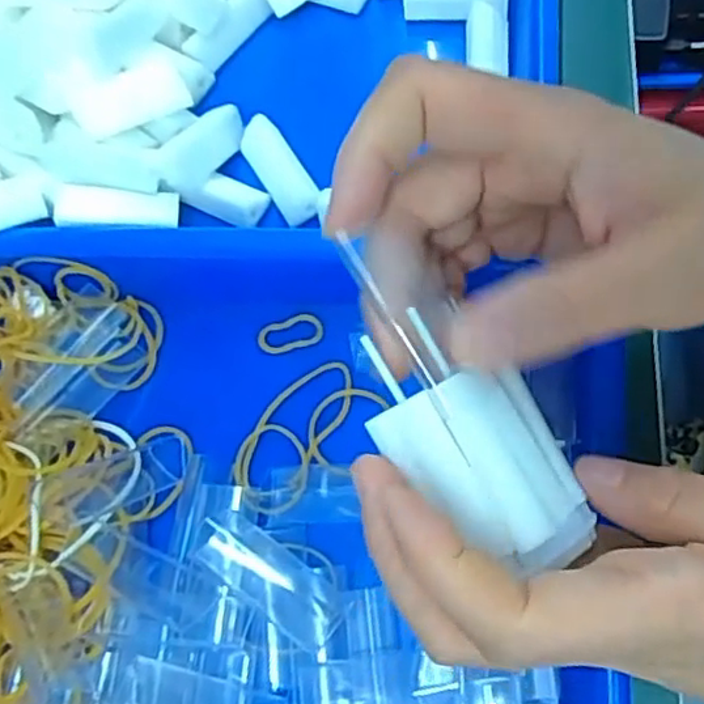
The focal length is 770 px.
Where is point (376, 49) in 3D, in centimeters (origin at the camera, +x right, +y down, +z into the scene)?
(1.2, -14.2, 36.0)

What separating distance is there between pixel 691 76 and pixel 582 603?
0.553 m

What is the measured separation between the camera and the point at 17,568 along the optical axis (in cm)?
28.2

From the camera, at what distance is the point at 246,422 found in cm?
30.9

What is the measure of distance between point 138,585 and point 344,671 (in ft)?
0.260

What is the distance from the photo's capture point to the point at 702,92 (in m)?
0.588

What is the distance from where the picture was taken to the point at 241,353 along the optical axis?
0.317 m

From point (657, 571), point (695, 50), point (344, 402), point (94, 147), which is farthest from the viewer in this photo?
point (695, 50)

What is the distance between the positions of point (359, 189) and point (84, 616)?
18.1cm

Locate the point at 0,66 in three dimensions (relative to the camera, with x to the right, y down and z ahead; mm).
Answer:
(-142, -117, 331)

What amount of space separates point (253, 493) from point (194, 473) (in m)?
0.028

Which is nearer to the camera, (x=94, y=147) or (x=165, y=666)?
(x=165, y=666)

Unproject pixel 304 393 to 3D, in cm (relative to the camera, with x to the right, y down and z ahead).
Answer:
(-1.7, 1.6, 30.3)

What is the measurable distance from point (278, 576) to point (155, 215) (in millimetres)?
149

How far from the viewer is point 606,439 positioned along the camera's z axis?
0.789 feet

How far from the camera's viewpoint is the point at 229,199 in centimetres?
31.8

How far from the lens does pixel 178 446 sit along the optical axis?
30.7 centimetres

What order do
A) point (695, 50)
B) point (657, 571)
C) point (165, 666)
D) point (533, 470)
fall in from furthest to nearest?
point (695, 50), point (165, 666), point (533, 470), point (657, 571)

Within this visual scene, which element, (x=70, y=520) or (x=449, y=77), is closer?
(x=449, y=77)

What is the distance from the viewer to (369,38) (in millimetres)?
356

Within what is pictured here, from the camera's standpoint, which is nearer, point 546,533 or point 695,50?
point 546,533

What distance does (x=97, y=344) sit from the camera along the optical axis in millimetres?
323
